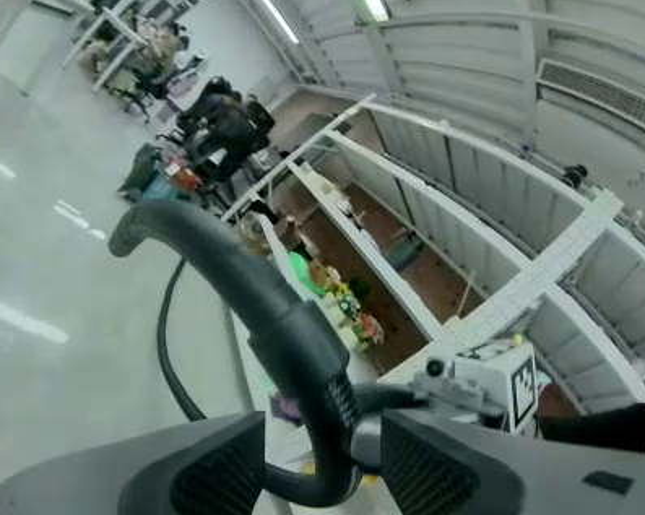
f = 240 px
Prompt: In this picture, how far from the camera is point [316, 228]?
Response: 8.3 feet

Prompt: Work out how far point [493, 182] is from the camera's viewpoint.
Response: 4.3 feet

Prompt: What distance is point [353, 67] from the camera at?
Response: 12.4 feet

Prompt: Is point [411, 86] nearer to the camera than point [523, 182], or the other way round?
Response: point [523, 182]

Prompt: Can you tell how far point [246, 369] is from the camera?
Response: 3.9 feet

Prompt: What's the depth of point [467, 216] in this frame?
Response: 3.3 feet

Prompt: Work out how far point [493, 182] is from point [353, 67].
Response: 12.4 feet

